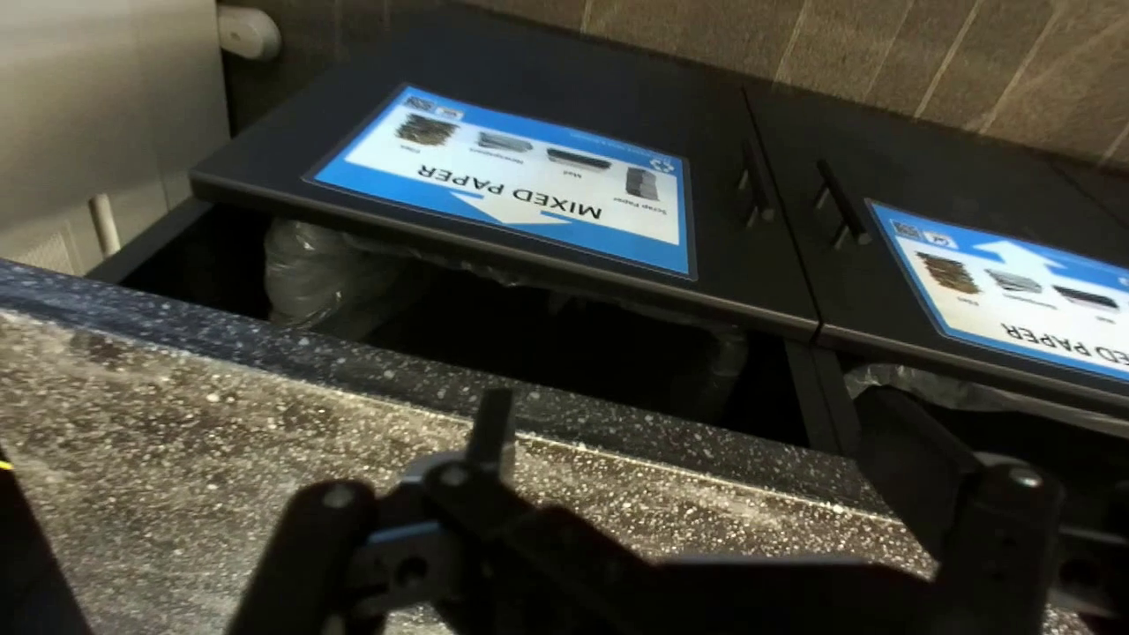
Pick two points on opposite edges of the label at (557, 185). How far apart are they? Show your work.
Actual span ~ 28.5 cm
Opposite edges: (357, 134), (690, 220)
Span in the image = sqrt((690 - 357)**2 + (220 - 134)**2) = 344 px
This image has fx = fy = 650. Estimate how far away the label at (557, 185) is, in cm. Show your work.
Distance = focal length * actual span / span in the image = 650 * 28.5 / 344 = 53.9 cm
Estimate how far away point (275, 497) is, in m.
0.354
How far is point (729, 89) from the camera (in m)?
0.869
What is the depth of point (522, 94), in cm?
68.7
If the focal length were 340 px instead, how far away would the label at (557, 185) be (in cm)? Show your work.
Distance = focal length * actual span / span in the image = 340 * 28.5 / 344 = 28.2 cm
